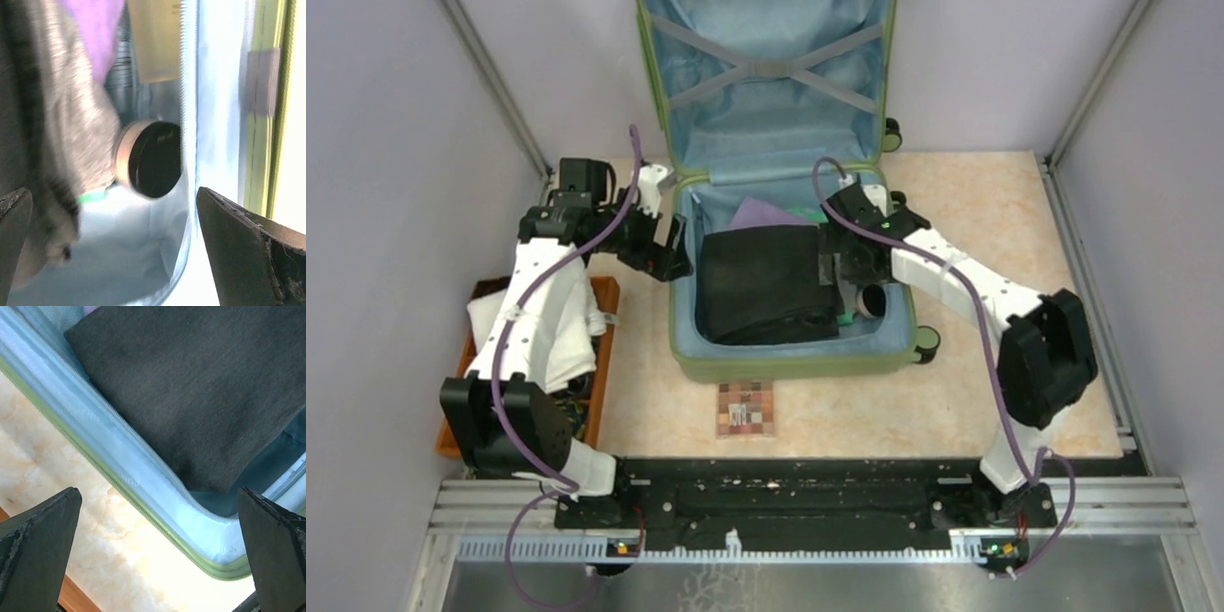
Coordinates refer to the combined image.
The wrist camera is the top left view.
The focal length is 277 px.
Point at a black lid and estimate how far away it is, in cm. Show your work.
Pixel: (156, 158)
Endpoints: (154, 121), (154, 198)
Apparent size = 198 - 121 = 77 px
True size ~ 6.2 cm
Distance = focal length * true size / apparent size = 277 * 6.2 / 77 = 22.3 cm
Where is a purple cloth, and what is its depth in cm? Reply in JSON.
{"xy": [97, 31], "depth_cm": 18.4}
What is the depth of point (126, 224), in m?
0.28
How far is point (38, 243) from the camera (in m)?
0.15
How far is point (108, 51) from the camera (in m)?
0.19
